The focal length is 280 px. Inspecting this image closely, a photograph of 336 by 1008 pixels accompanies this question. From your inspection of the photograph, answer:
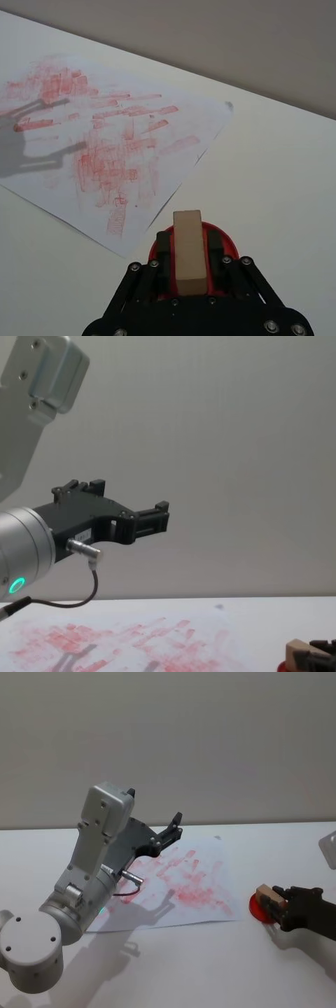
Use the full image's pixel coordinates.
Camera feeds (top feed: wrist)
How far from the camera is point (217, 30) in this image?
0.312 metres

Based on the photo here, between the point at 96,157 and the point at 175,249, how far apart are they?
155 millimetres

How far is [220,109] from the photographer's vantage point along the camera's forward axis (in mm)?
305

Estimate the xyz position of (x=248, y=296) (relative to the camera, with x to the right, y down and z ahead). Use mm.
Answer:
(35, 57, 119)

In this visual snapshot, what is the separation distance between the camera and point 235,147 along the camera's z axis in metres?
0.269

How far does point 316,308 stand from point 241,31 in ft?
0.891

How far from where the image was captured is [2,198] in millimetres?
256

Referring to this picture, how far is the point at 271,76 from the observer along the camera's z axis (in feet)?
1.010

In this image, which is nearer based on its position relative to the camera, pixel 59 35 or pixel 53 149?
pixel 53 149

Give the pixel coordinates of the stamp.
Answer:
[188, 250]

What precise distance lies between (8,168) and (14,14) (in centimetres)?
37.8

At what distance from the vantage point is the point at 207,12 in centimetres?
30.4

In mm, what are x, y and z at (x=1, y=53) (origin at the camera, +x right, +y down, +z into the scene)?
(-245, -169, 416)

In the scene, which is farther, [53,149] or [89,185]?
[53,149]

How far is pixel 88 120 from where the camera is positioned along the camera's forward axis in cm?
31.3

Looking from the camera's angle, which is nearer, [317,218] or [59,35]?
[317,218]

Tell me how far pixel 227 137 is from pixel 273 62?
0.103 meters

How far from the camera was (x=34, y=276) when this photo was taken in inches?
8.27
